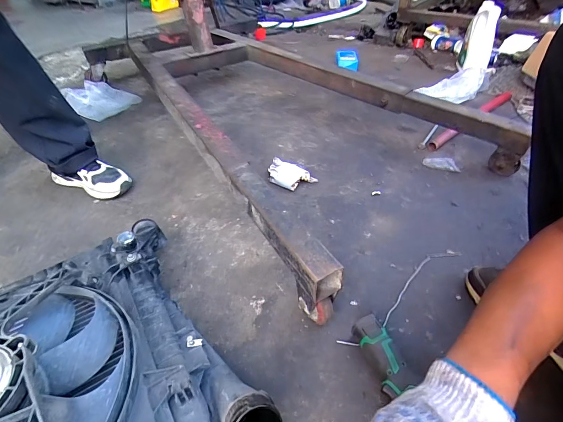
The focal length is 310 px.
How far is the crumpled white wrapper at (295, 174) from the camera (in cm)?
97.1
